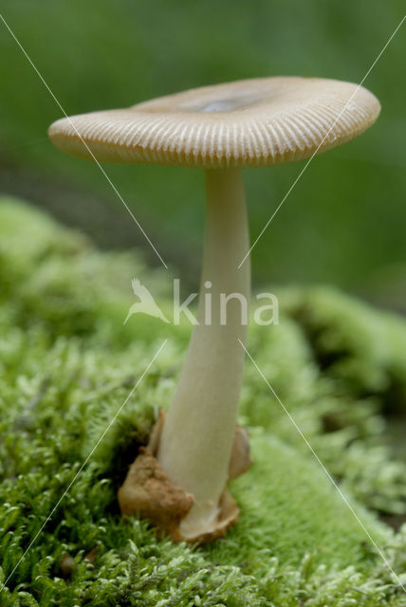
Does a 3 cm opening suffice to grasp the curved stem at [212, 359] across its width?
yes
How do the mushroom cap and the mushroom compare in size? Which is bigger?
the mushroom
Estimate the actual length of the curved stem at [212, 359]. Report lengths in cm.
approximately 8.7 cm
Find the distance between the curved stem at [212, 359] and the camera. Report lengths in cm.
approximately 20.6 cm
